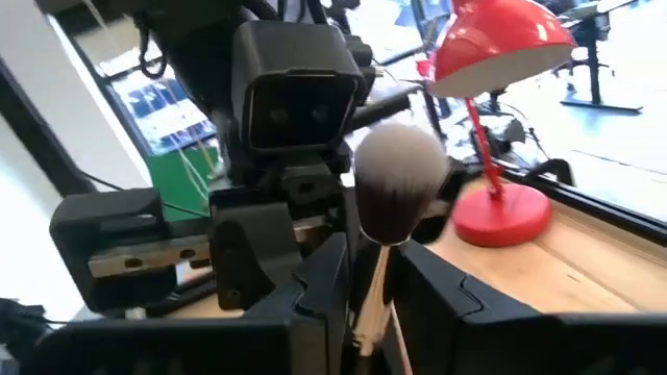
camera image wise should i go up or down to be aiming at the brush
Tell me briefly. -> Up, in the camera frame.
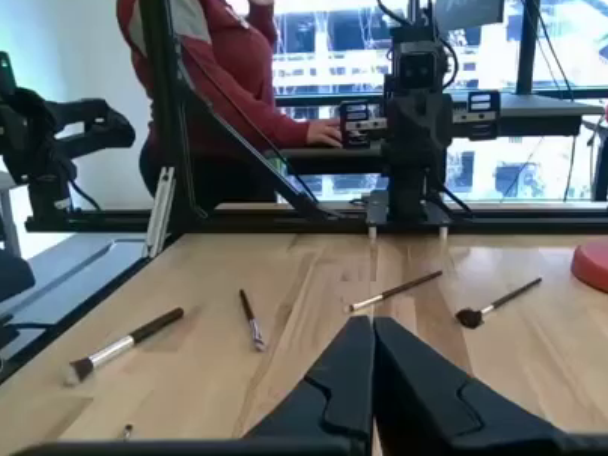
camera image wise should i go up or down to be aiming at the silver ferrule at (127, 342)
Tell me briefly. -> Down, in the camera frame.
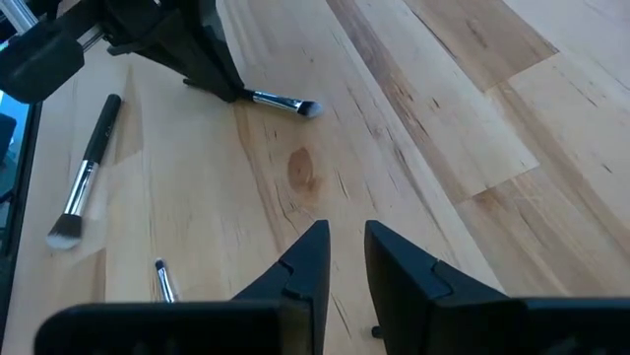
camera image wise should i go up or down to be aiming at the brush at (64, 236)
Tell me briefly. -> Down, in the camera frame.
